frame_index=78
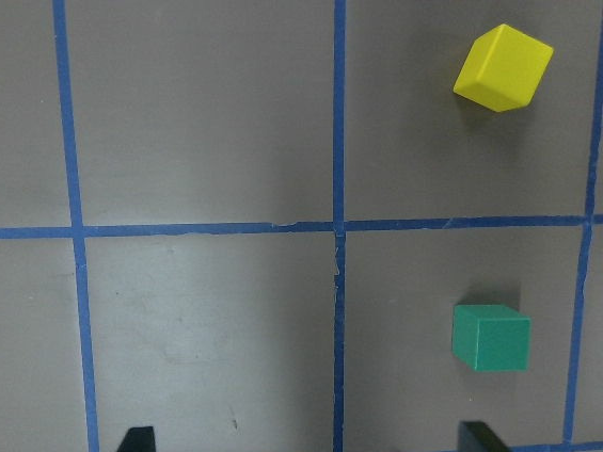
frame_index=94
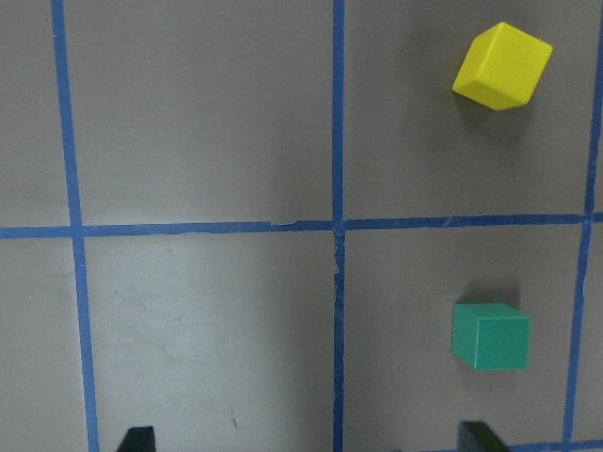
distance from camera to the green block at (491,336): 0.438 metres
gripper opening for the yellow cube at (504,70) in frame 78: 0.066 metres
